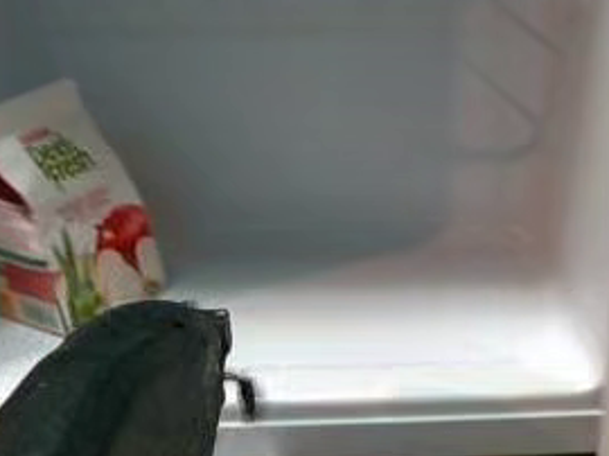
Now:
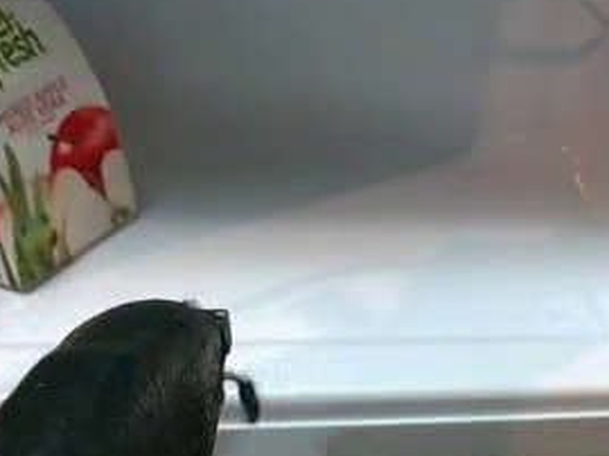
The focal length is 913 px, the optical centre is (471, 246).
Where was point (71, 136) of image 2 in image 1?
[112, 226]
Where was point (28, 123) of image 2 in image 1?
[80, 215]
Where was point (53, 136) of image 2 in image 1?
[98, 226]
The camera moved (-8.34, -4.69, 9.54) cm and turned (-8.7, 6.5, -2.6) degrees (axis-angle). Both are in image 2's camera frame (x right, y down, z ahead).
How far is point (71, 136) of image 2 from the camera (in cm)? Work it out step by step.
Match in image 1: (112, 226)
Lens distortion: small
With the camera's turn undone = (112, 226) rotated by (8.7, -6.5, 2.6) degrees = (-17, 61)
Shift in x = -17 - 71 = -88 px
Pixels from centre = -17 - 471 = -488 px
Depth = (focal length · move right - pixels from centre · move ahead) / shift = (913 · (-8.34) - (-488) · 9.54) / (-88) = (-7614.42 - (-4655.52)) / (-88) = -2958.9 / (-88) = 33.6 cm
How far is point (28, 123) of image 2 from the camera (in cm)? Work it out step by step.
Match in image 1: (80, 215)
Lens distortion: small
With the camera's turn undone = (80, 215) rotated by (8.7, -6.5, 2.6) degrees = (-53, 47)
Shift in x = -53 - 28 = -81 px
Pixels from centre = -53 - 471 = -524 px
Depth = (focal length · move right - pixels from centre · move ahead) / shift = (913 · (-8.34) - (-524) · 9.54) / (-81) = (-7614.42 - (-4998.96)) / (-81) = -2615.46 / (-81) = 32.3 cm
